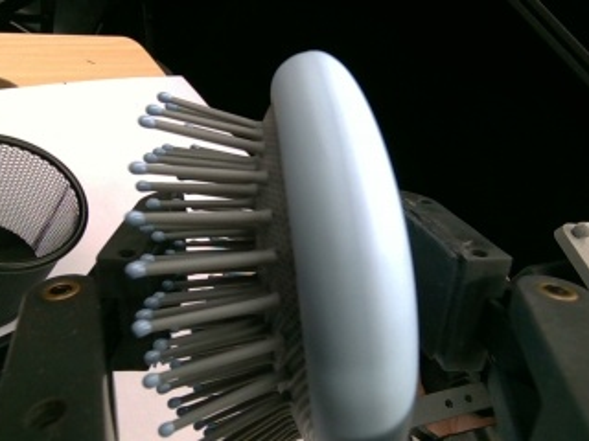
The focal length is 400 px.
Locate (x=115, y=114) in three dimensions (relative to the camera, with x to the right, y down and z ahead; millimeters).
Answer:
(-200, -118, 429)

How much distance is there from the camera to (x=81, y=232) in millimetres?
222

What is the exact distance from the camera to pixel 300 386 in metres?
0.083

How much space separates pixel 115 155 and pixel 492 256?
0.393m

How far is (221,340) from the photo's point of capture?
0.078 meters

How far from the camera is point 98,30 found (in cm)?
88.7

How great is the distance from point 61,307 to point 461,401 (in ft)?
0.511

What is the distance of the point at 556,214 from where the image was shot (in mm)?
879

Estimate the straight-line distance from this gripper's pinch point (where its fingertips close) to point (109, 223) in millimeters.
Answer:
293

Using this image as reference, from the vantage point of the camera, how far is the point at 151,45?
51.59 inches

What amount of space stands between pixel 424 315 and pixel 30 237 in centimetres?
28.5

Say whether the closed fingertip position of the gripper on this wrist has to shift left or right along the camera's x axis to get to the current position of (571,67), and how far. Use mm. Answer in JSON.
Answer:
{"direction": "right", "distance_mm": 513}

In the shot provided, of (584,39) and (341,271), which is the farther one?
(584,39)

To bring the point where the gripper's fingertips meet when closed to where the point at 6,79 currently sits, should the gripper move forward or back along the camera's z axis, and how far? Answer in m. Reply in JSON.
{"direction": "forward", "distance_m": 0.273}

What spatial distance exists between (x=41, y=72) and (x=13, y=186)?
0.246 meters

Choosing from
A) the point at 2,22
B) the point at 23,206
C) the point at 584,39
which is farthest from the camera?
the point at 584,39

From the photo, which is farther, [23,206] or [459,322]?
[23,206]

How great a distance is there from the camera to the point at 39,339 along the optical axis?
0.198 ft

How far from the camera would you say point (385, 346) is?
7.1 centimetres

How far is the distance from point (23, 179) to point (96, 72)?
294 millimetres

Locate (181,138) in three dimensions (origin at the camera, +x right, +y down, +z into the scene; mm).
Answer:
(-140, -101, 485)

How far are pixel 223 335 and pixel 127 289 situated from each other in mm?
22

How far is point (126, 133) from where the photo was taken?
426mm

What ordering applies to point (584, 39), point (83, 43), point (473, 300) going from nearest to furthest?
point (473, 300) < point (83, 43) < point (584, 39)

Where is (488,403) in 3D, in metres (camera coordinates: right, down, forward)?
(0.078, 0.074, 0.168)

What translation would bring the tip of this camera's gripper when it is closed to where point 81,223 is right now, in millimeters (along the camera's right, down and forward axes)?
(-125, 0, 113)

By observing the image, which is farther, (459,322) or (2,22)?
(2,22)
